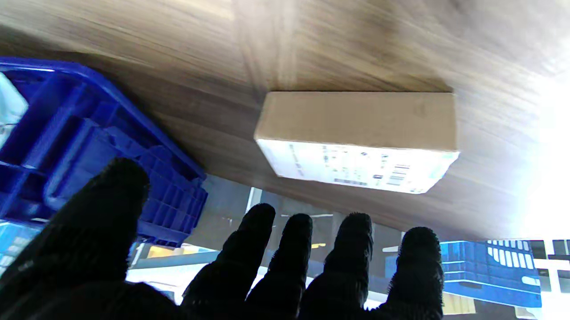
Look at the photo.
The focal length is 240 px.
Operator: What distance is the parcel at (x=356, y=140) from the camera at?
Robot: About 16.0 cm
